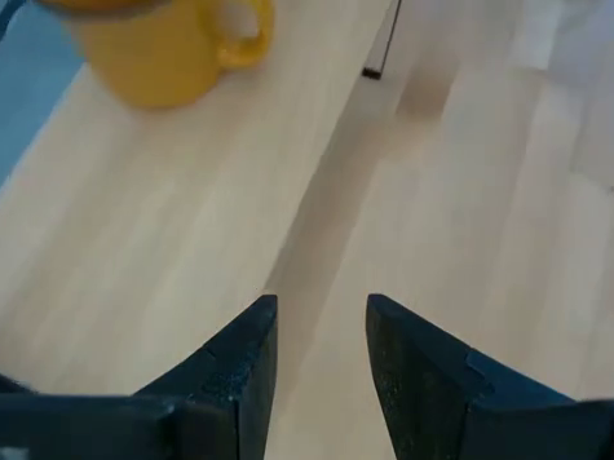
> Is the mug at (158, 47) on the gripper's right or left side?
Should be left.
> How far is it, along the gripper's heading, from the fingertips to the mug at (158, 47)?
The mug at (158, 47) is 0.174 m ahead.
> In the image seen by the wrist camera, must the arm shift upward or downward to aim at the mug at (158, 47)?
Up, in the camera frame.
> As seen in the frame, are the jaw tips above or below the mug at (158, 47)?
The jaw tips appear below the mug at (158, 47) in the frame.
